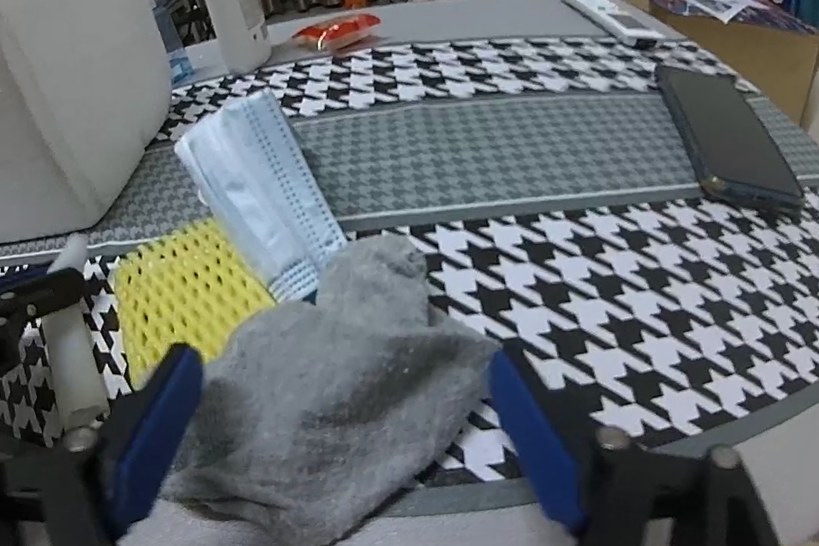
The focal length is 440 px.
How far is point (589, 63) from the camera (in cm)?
30.1
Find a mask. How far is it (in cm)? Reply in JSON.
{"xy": [259, 182], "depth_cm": 16.7}
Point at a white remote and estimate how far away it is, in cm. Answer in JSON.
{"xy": [609, 14], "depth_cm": 34.2}
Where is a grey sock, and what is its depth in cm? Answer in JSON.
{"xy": [338, 389], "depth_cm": 10.7}
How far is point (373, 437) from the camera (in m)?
0.113
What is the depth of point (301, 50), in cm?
41.2
